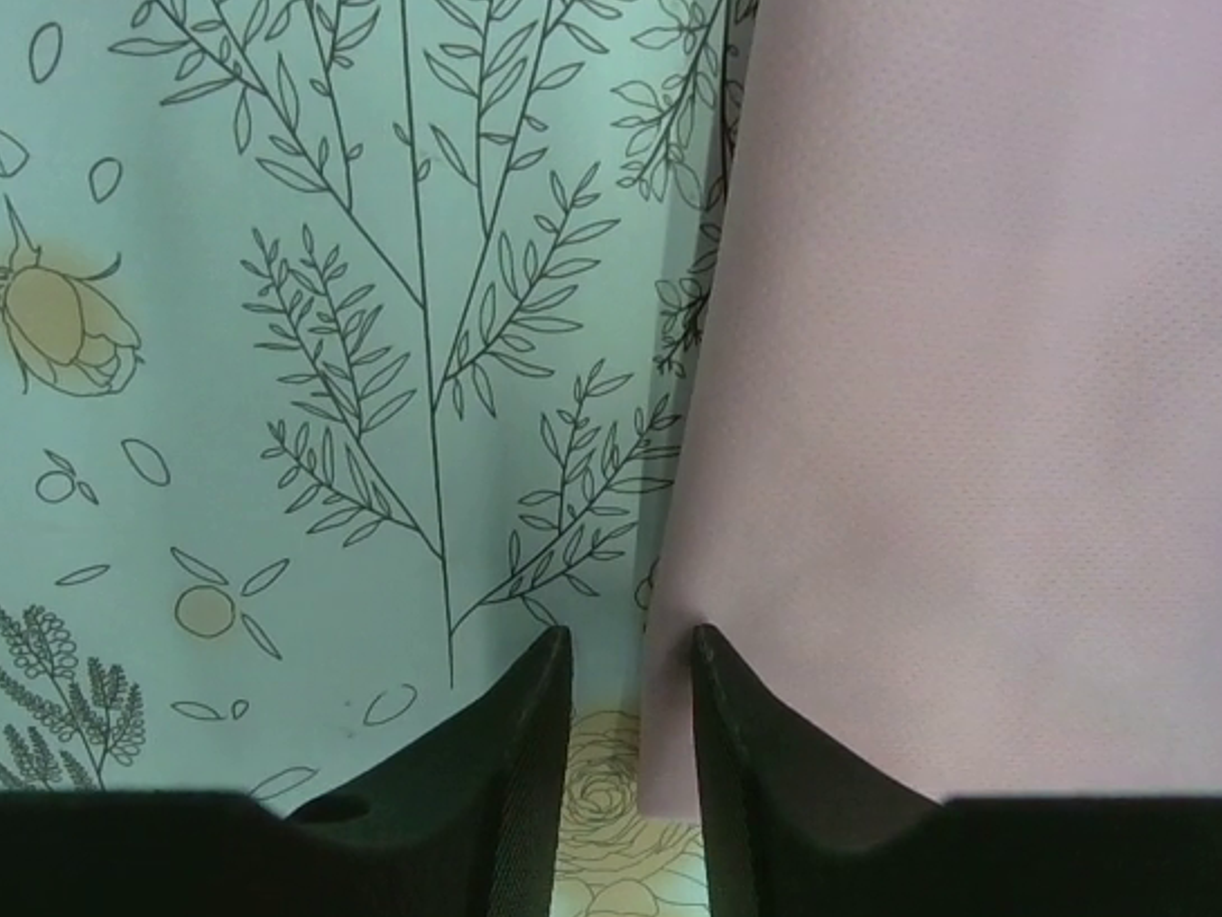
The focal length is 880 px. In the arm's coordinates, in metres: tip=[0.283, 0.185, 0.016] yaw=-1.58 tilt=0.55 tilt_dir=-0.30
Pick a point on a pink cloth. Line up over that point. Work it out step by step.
Pink cloth: pixel (1012, 507)
Where the gripper would land: (625, 631)
Error right in the picture ~ 0.067 m
Error up in the picture ~ 0.021 m
Picture right, in the arm's axes = (cos(yaw), sin(yaw)) = (cos(-1.58), sin(-1.58)) = (-0.009, -1.000)
Picture up, in the arm's axes = (-sin(yaw), cos(yaw)) = (1.000, -0.009)
Move = error right * picture right + error up * picture up = 0.067 * (-0.009, -1.000) + 0.021 * (1.000, -0.009) = (0.020, -0.067) m
New position = tip + move = (0.283, 0.185) + (0.020, -0.067) = (0.303, 0.118) m
Distance to move = sqrt(0.020**2 + (-0.067)**2) = 0.070 m
Lined up before moving (within 0.02 m)? 0.070 >= 0.02, so no
